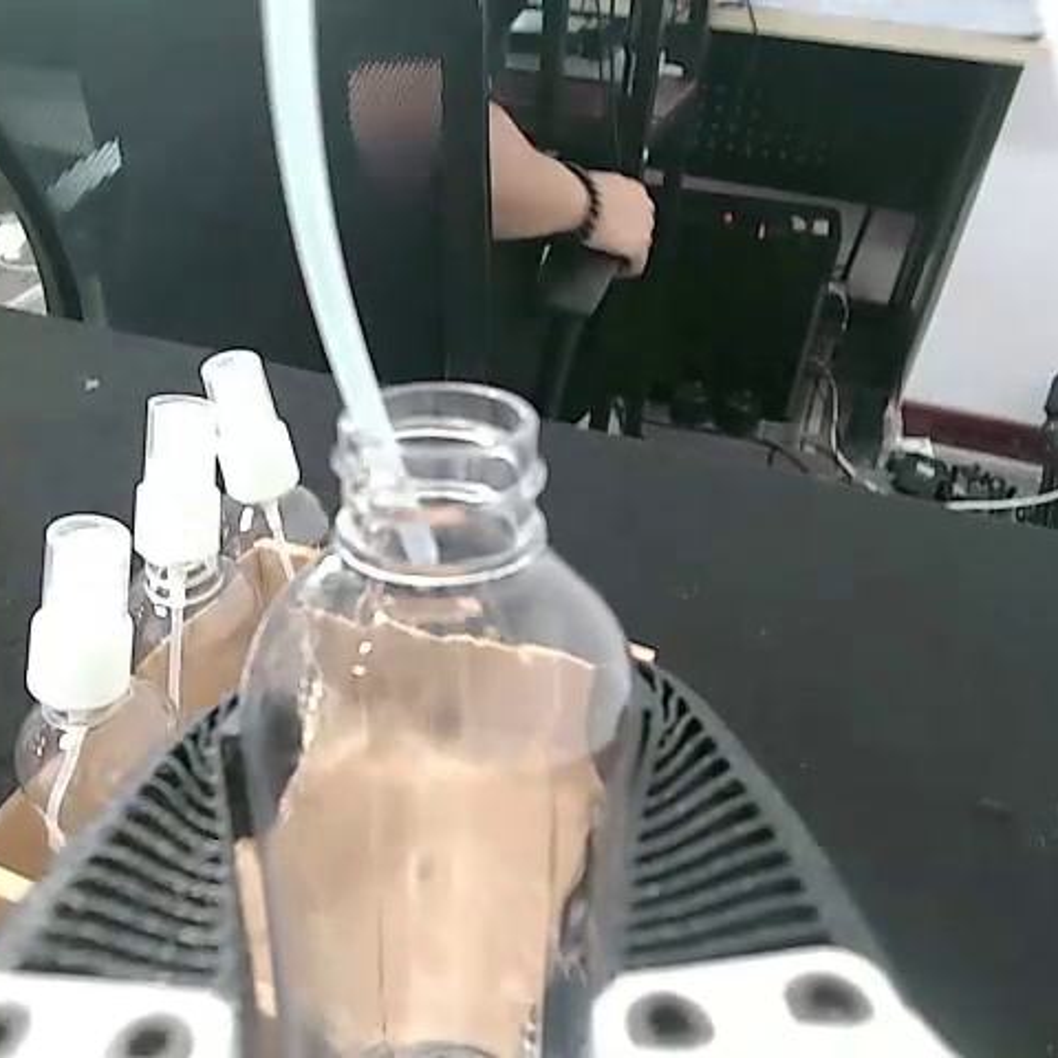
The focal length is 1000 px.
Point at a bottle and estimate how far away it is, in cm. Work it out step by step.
Location: (439, 721)
Edge pixels: (243, 720), (638, 720)
Apparent span = 638 - 243 = 395 px
Actual span ~ 4.4 cm
Depth = focal length * actual span / apparent span = 1000 * 4.4 / 395 = 11.1 cm
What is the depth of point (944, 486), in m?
1.520
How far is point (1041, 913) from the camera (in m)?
0.311
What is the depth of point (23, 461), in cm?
44.7
